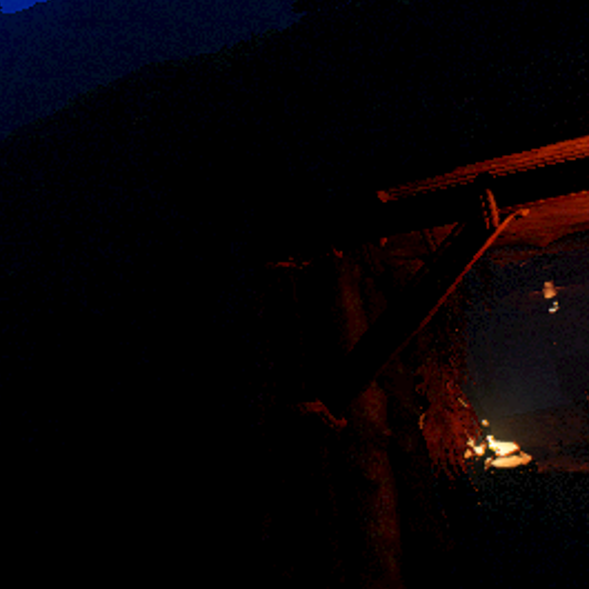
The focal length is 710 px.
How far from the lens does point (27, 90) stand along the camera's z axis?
31.3 metres

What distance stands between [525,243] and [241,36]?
27012 millimetres

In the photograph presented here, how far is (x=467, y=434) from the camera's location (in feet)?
28.6

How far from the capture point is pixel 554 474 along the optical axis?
41.3 ft

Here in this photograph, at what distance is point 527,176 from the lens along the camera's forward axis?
4109 mm

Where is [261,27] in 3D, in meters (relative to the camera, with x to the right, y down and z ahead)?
(-1.59, -12.11, 31.36)

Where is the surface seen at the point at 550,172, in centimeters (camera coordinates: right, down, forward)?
(134, -68, 408)

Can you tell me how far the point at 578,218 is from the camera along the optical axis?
620 centimetres

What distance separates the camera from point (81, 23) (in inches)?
1313

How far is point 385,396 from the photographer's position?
21.0 feet

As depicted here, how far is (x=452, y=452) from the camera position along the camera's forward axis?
8698 mm

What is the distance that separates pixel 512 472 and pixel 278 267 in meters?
6.85

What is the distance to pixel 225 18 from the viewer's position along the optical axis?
3217cm

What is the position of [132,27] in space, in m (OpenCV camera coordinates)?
(-7.84, -12.91, 32.51)
